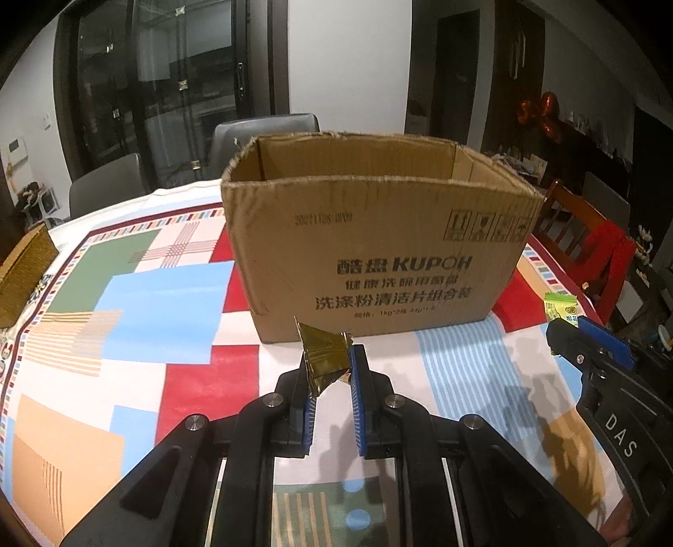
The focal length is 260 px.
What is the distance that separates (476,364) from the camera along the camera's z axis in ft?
0.70

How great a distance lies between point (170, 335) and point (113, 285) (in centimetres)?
17.8

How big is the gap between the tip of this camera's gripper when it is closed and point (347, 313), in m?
0.08

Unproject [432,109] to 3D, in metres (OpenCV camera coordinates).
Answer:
(1.285, -2.286, 2.599)

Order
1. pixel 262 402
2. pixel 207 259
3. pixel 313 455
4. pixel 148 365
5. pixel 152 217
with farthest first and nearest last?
1. pixel 152 217
2. pixel 207 259
3. pixel 148 365
4. pixel 313 455
5. pixel 262 402

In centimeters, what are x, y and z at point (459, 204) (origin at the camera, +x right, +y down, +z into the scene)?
(7.9, -5.1, 14.3)

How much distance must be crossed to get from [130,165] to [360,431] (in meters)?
0.92

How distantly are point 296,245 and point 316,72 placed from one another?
125.3cm

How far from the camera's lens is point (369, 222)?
148mm

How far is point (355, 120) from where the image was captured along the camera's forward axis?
1.12m

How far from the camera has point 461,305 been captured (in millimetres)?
219

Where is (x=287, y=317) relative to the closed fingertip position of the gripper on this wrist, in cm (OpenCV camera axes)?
(-3.6, -1.0, 7.1)

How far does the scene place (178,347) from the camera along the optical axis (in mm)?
224

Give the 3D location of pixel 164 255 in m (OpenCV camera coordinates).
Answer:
(-0.260, -0.048, 0.337)

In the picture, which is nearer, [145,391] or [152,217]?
[145,391]

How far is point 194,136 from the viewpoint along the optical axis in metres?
1.15

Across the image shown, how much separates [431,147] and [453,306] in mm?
179

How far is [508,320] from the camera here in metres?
0.25

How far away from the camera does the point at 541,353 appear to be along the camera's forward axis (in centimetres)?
21.3

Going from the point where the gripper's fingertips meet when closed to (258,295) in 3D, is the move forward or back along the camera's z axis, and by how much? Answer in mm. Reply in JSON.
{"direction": "forward", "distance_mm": 51}

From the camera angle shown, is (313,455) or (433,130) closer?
(313,455)

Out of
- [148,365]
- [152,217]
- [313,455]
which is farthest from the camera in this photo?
[152,217]

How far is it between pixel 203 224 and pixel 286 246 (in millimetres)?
320

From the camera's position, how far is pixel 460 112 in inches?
83.75

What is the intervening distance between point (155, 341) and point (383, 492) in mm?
259

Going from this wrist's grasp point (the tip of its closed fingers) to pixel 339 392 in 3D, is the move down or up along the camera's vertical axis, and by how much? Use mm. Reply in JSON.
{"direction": "down", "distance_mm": 52}
